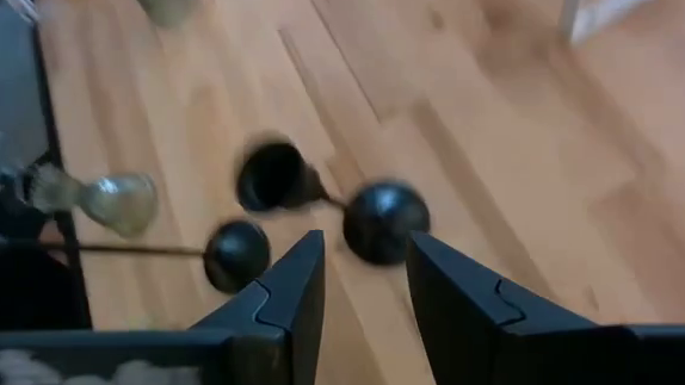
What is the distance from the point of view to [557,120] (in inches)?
11.05

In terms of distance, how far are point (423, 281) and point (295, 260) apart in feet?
0.100

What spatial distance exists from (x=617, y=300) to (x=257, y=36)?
378mm

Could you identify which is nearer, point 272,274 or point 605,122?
point 272,274

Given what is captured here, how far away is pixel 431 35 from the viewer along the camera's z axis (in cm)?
32.4

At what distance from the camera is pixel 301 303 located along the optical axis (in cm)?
6.8

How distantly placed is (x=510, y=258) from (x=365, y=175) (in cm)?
12.7

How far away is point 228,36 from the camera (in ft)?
1.336

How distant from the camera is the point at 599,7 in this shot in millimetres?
274

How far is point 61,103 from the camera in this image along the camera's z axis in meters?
0.499

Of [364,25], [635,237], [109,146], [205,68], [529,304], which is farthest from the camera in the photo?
[109,146]

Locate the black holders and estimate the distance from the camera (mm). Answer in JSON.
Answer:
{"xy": [381, 222], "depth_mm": 301}

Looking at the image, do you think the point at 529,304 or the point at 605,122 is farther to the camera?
the point at 605,122

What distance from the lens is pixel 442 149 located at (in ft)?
1.007

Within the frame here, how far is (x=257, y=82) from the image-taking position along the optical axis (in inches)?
15.03

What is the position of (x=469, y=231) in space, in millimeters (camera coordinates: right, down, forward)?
(94, 29, 290)

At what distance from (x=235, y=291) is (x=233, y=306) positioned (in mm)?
296

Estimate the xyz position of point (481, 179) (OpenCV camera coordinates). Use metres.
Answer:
(0.105, -0.010, 0.293)
